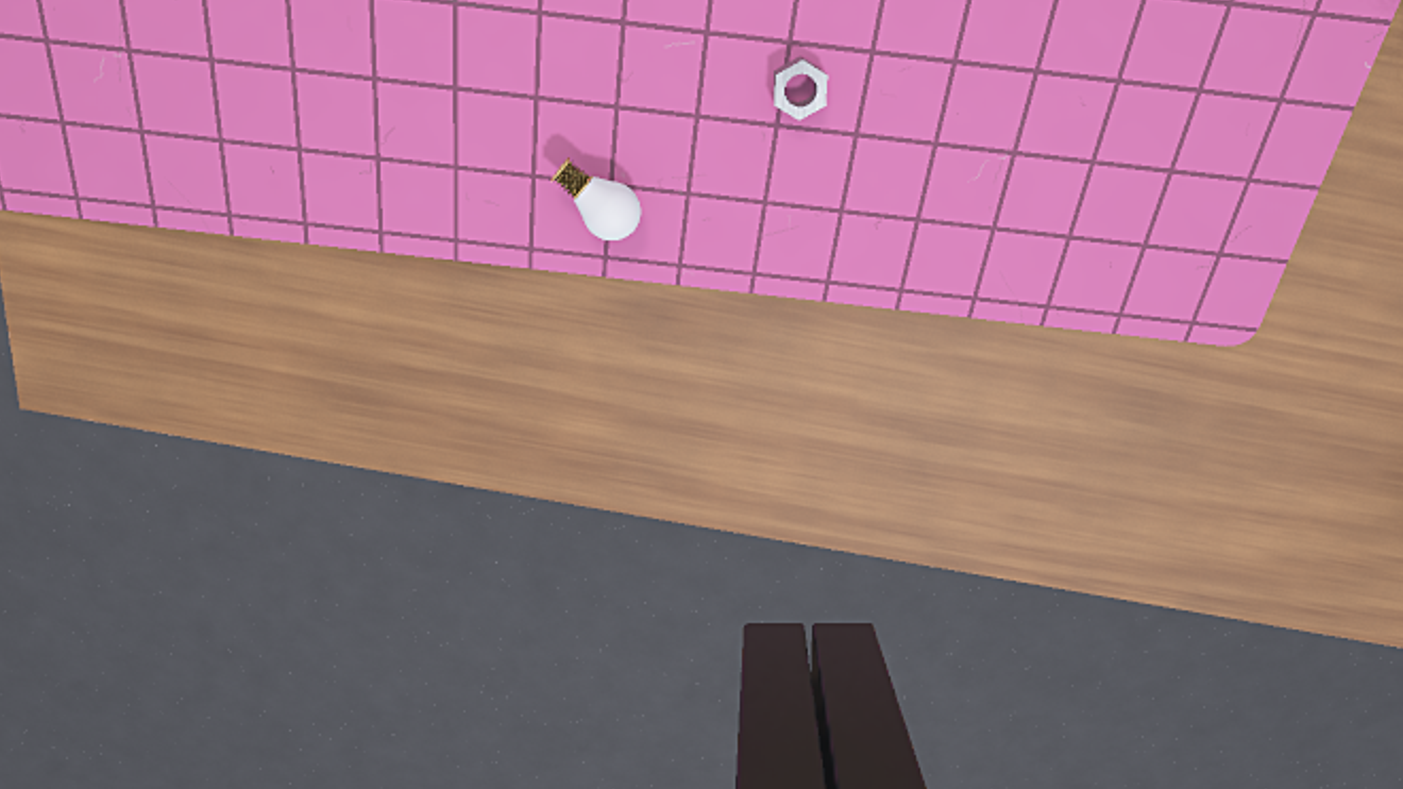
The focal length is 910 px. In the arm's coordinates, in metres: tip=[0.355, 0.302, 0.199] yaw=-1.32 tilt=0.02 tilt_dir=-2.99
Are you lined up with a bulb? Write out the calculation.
Bulb: pixel (600, 203)
Where the gripper would land: (740, 137)
Gap right in the picture ≈ -0.054 m
Gap up in the picture ≈ -0.019 m
Picture right, in the arm's axes = (cos(yaw), sin(yaw)) = (cos(-1.32), sin(-1.32)) = (0.248, -0.969)
Picture up, in the arm's axes = (-sin(yaw), cos(yaw)) = (0.969, 0.248)
Move = gap right × picture right + gap up × picture up = -0.054 × (0.248, -0.969) + (-0.019) × (0.969, 0.248) = (-0.032, 0.048) m
Goal = tip + move = (0.355, 0.302) + (-0.032, 0.048) = (0.323, 0.350) m
Length of the move = √((-0.032)² + 0.048²) = 0.058 m
Lined up (within 0.02 m)? 0.058 ≥ 0.02, so no
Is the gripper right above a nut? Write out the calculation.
Nut: pixel (804, 105)
Where the gripper would land: (740, 137)
Gap right in the picture ≈ 0.024 m
Gap up in the picture ≈ 0.013 m
Picture right, in the arm's axes = (cos(yaw), sin(yaw)) = (cos(-1.32), sin(-1.32)) = (0.248, -0.969)
Picture up, in the arm's axes = (-sin(yaw), cos(yaw)) = (0.969, 0.248)
Move = gap right × picture right + gap up × picture up = 0.024 × (0.248, -0.969) + 0.013 × (0.969, 0.248) = (0.019, -0.020) m
Goal = tip + move = (0.355, 0.302) + (0.019, -0.020) = (0.374, 0.282) m
Length of the move = √(0.019² + (-0.020)²) = 0.028 m
Lined up (within 0.02 m)? 0.028 ≥ 0.02, so no
